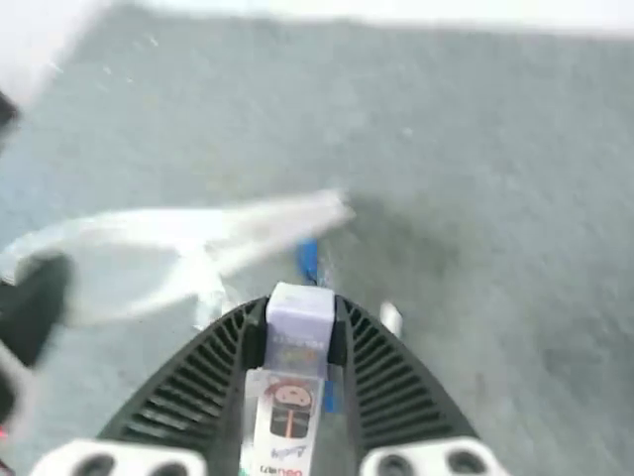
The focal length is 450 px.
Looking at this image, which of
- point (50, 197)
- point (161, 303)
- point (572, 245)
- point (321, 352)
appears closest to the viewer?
point (321, 352)

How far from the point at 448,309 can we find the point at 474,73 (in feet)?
0.733

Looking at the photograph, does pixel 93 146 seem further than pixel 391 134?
Yes

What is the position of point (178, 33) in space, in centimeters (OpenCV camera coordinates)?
(-19.0, -26.5, 57.9)

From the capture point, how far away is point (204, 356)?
10.2 centimetres

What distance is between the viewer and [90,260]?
17.94 inches

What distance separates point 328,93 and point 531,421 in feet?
1.108

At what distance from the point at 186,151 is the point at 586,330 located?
40.2cm

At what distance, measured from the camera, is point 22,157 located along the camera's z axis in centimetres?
57.8

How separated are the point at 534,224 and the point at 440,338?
0.110 m

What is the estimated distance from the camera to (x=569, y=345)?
0.937 feet

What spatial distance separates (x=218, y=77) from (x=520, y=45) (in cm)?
32.1

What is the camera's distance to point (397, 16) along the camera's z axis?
46.6 centimetres

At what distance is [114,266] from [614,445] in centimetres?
42.7

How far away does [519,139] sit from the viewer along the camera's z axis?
0.364 meters

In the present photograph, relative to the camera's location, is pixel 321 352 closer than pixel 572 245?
Yes

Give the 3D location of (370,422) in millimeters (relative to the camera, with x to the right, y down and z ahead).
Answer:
(8, 35, 84)

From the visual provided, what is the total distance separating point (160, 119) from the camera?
51.9 cm

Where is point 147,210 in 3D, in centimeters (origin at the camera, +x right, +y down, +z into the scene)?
(-18.4, -2.9, 46.1)

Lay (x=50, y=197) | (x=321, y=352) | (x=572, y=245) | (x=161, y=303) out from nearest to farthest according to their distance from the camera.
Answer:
(x=321, y=352) < (x=572, y=245) < (x=161, y=303) < (x=50, y=197)

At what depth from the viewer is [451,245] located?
1.117 ft

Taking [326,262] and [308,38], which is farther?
[308,38]

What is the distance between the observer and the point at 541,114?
369 millimetres
